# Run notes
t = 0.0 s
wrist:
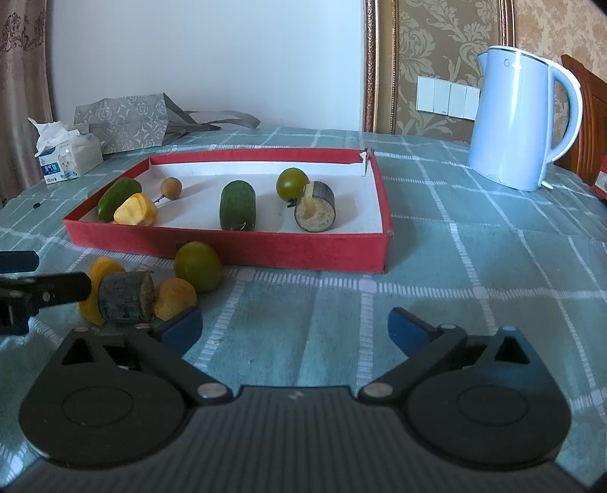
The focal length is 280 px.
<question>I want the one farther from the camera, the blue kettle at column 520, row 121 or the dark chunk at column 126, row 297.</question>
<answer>blue kettle</answer>
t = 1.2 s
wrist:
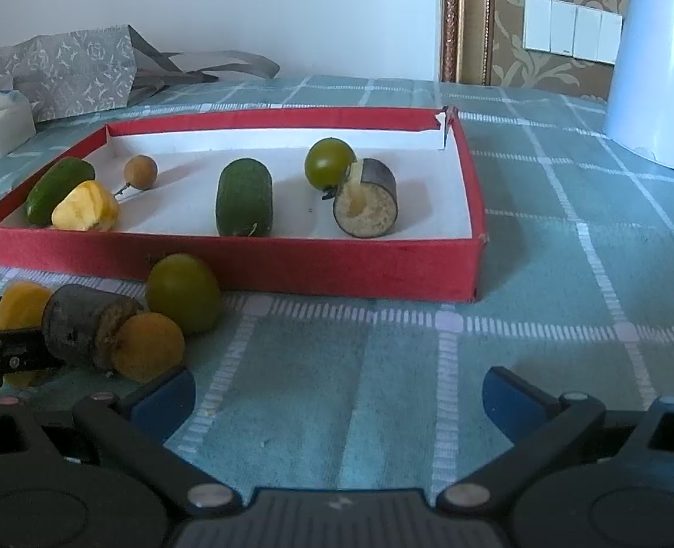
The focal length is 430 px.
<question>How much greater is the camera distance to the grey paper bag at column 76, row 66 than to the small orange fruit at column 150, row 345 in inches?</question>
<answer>13.1</answer>
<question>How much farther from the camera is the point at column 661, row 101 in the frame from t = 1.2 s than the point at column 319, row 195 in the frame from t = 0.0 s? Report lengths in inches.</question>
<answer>3.8</answer>
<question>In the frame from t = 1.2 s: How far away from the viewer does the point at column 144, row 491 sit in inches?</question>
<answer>2.1</answer>
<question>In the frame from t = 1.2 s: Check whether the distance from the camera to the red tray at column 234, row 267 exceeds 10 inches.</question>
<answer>no</answer>
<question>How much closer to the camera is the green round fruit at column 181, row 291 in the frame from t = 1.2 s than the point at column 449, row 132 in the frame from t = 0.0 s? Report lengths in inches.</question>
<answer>17.2</answer>
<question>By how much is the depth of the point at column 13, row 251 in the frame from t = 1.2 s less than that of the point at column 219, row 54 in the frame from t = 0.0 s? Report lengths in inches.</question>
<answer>17.8</answer>
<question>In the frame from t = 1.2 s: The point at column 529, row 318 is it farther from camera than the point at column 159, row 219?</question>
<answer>no</answer>
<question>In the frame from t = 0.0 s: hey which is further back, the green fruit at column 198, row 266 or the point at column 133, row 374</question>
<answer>green fruit at column 198, row 266</answer>
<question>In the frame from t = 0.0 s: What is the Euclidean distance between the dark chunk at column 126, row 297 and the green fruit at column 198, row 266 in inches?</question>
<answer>2.1</answer>
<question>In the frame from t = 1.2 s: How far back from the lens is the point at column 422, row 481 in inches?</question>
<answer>5.2</answer>
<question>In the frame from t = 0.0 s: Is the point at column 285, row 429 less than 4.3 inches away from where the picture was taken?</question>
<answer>yes</answer>
